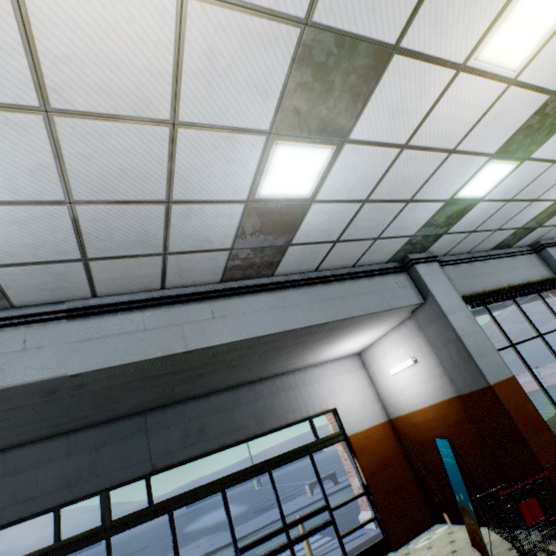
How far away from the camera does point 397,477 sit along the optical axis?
23.9 feet

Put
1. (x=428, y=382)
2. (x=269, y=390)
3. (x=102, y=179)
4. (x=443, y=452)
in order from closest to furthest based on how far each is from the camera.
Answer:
(x=102, y=179), (x=443, y=452), (x=428, y=382), (x=269, y=390)

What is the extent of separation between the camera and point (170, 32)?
7.01ft

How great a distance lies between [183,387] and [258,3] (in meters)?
5.57

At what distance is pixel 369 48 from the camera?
106 inches

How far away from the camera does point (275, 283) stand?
539 centimetres

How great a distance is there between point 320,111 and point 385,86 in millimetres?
660

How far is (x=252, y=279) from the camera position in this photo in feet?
17.5

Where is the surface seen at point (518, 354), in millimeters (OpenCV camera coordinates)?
(4971, 1594, 6596)

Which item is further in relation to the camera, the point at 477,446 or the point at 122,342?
the point at 477,446

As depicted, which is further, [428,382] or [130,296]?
[428,382]

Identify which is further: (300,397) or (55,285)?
(300,397)

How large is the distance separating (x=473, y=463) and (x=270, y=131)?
22.8ft

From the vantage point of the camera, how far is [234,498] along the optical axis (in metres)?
34.0

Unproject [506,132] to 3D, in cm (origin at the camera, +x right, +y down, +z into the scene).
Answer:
(304, -193, 427)

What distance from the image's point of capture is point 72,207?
3.01 metres

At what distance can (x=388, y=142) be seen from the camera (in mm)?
3689

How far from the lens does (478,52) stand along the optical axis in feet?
10.1

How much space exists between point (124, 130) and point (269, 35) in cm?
133

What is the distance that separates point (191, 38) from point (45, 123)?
1226 mm

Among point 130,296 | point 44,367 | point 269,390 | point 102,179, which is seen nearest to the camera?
point 102,179

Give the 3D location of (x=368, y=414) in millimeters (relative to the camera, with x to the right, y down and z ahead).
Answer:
(2260, 3409, 7924)

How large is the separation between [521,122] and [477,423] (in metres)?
4.87
